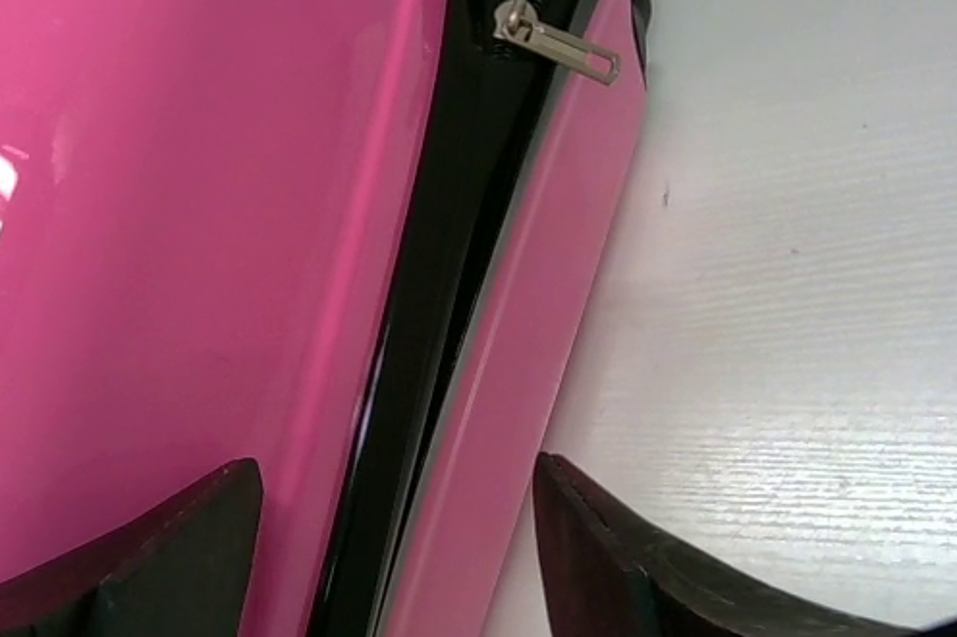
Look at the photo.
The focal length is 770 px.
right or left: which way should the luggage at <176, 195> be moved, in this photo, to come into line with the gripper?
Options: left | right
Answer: right
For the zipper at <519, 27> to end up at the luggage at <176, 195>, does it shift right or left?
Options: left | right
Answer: left
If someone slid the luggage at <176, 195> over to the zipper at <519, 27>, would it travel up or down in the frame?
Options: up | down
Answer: up
